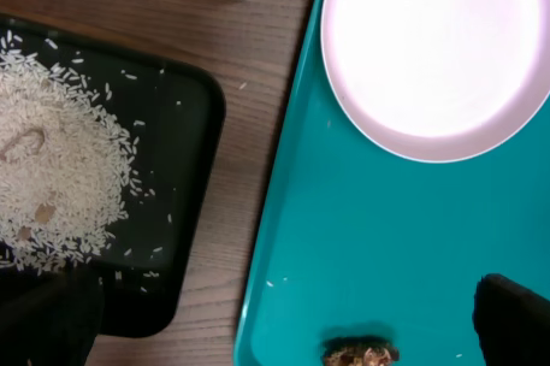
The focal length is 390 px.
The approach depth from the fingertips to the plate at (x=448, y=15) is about 9.0 in.
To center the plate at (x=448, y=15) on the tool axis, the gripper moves 4.6 in right and 1.4 in up.
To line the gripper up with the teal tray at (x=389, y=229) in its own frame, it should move 3.2 in right and 5.0 in down.
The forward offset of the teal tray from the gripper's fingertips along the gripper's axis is 7.4 in.
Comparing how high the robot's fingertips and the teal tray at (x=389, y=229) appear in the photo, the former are lower.
